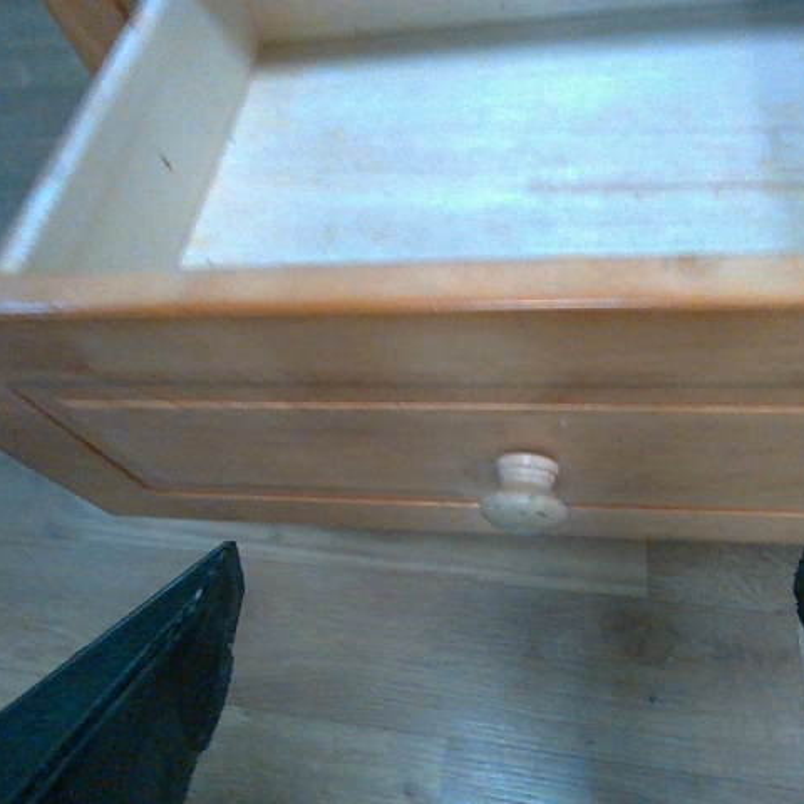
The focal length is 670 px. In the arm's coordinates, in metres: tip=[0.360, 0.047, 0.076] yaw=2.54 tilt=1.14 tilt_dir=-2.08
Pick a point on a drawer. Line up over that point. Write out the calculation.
Drawer: pixel (252, 359)
Where the gripper would land: (569, 798)
Offset right in the image ≈ -0.062 m
Offset up in the image ≈ 0.063 m
Image right, in the arm's axes = (cos(yaw), sin(yaw)) = (cos(2.54), sin(2.54)) = (-0.824, 0.566)
Image up, in the arm's axes = (-sin(yaw), cos(yaw)) = (-0.566, -0.824)
Move = offset right × image right + offset up × image up = -0.062 × (-0.824, 0.566) + 0.063 × (-0.566, -0.824) = (0.015, -0.087) m
New position = tip + move = (0.360, 0.047) + (0.015, -0.087) = (0.375, -0.040) m
Length of the move = √(0.015² + (-0.087)²) = 0.088 m
Lined up already (within 0.02 m)? 0.088 ≥ 0.02, so no
